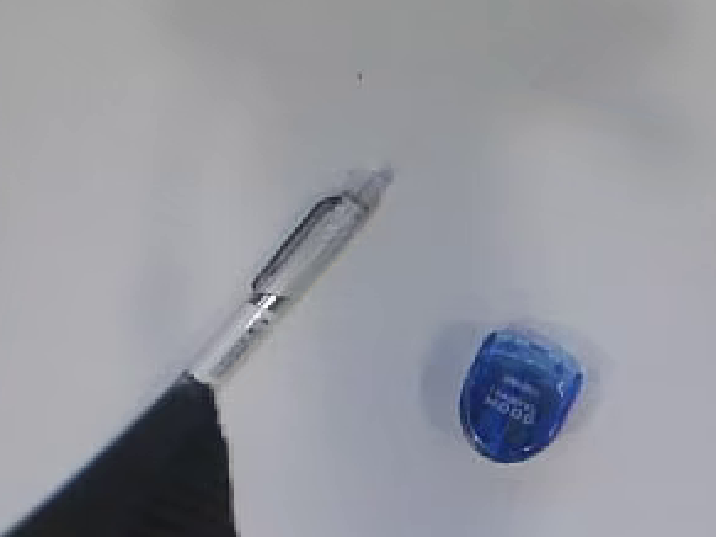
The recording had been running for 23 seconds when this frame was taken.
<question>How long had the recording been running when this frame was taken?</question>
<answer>23 seconds</answer>
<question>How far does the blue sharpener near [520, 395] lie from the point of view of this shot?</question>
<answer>Approximately 402 mm</answer>
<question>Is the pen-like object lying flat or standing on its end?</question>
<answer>It is lying flat on the surface.</answer>
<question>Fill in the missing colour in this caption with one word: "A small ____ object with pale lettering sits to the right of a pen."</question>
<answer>Blue</answer>
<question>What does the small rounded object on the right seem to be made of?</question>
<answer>Shiny plastic</answer>
